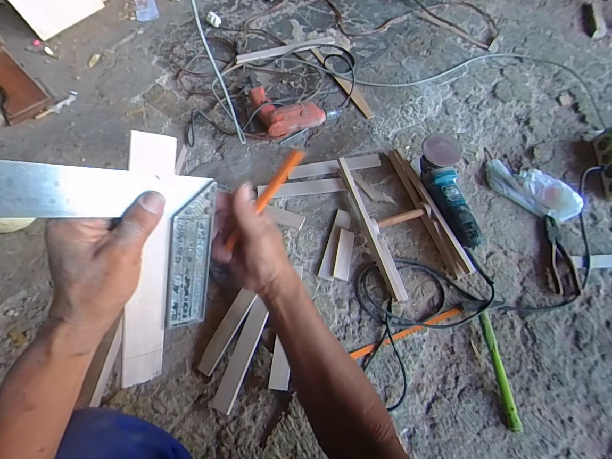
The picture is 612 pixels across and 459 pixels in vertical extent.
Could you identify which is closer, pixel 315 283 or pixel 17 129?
pixel 315 283

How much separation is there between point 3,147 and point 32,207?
3.238 feet

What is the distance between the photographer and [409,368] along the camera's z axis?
63.1cm

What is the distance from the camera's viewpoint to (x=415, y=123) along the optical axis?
0.89 m

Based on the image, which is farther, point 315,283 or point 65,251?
point 315,283

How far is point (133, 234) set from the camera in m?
0.26

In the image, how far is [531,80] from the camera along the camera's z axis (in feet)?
3.09

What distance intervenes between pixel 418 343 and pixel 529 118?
0.73 meters

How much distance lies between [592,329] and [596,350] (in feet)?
0.15

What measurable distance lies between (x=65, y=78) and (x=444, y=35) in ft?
4.16

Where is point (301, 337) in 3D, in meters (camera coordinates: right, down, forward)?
(-0.005, 0.126, 0.362)

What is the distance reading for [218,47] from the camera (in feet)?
3.48

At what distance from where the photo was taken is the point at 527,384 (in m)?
0.62

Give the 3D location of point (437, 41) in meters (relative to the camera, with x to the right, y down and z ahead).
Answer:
(0.437, -0.624, 1.033)

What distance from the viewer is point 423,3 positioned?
1133 mm

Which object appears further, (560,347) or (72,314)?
(560,347)

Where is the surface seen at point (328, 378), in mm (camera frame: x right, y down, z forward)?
(26, 169, 352)

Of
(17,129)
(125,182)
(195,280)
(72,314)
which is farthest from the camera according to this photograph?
(17,129)

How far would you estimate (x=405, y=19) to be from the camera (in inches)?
43.03

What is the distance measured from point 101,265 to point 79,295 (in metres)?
0.03

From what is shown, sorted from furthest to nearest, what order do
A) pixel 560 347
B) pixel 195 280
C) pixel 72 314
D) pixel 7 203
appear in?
pixel 560 347 > pixel 195 280 > pixel 72 314 > pixel 7 203

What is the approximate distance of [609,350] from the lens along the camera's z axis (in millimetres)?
635

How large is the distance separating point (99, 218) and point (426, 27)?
3.974 feet
